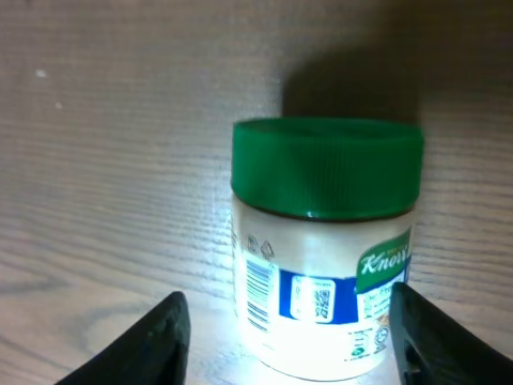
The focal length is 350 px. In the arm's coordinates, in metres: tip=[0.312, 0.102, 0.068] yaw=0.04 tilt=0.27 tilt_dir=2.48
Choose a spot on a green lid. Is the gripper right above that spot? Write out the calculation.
Green lid: at (330, 169)
Going straight down, the gripper lands at: (289, 295)
Gap right in the picture ~ 0.011 m
Gap up in the picture ~ 0.040 m
Picture right, in the arm's axes = (cos(yaw), sin(yaw)) = (cos(0.04), sin(0.04)) = (0.999, 0.040)
Picture up, in the arm's axes = (-sin(yaw), cos(yaw)) = (-0.040, 0.999)
Move = gap right * picture right + gap up * picture up = 0.011 * (0.999, 0.040) + 0.040 * (-0.040, 0.999) = (0.009, 0.040) m
Target = tip + move = (0.312, 0.102) + (0.009, 0.040) = (0.321, 0.142) m
Distance to move = sqrt(0.009**2 + 0.040**2) = 0.041 m
Lined up (within 0.02 m)? 0.041 >= 0.02, so no
